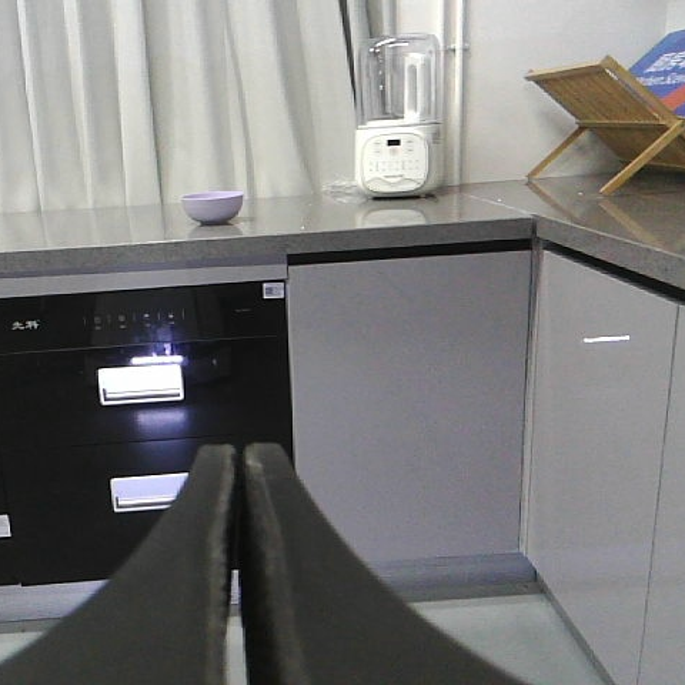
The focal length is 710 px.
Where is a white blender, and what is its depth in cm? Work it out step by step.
Pixel: (400, 110)
Opposite edges: (399, 36), (399, 194)
Apparent span = 194 − 36 = 158 px
Real span ≈ 36.1 cm
Depth = focal length × real span / apparent span = 710 × 36.1 / 158 = 162.2 cm
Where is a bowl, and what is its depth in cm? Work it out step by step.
Pixel: (216, 206)
Opposite edges: (183, 207), (240, 207)
Apparent span = 240 − 183 = 57 px
Real span ≈ 11.5 cm
Depth = focal length × real span / apparent span = 710 × 11.5 / 57 = 143.2 cm
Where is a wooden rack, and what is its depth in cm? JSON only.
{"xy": [608, 103], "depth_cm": 153.9}
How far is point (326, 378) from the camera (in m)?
1.397
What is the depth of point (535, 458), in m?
1.389
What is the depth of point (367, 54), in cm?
177.2
